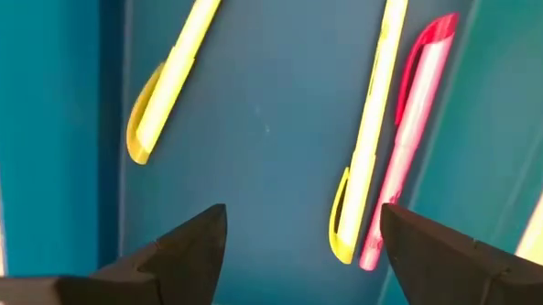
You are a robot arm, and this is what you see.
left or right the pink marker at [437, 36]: Right.
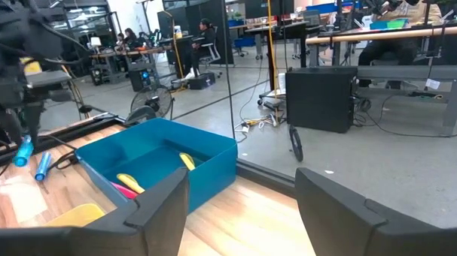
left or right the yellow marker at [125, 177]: Left.
